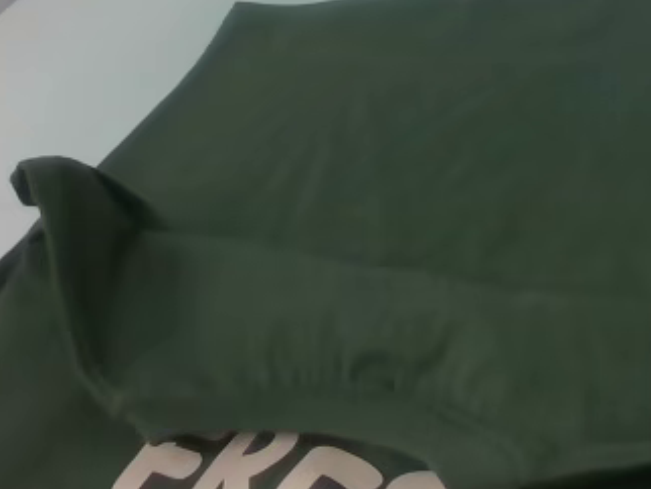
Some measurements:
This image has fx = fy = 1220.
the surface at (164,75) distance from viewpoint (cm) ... 76.6
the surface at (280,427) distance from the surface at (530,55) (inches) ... 9.2
